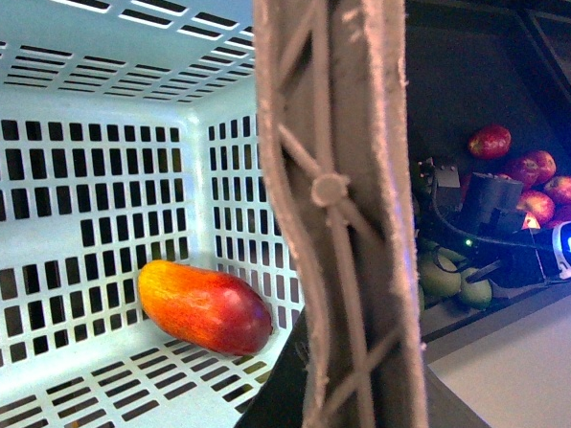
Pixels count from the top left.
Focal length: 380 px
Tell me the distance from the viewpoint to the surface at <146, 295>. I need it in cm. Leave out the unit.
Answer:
30.9
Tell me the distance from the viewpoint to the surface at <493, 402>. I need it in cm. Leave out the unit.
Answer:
6.5
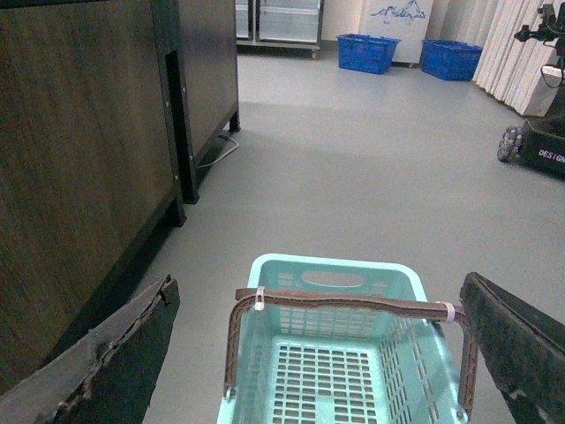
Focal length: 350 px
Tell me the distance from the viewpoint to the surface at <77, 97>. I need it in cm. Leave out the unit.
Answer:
55.3
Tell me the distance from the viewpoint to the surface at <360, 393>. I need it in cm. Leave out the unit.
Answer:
62.2
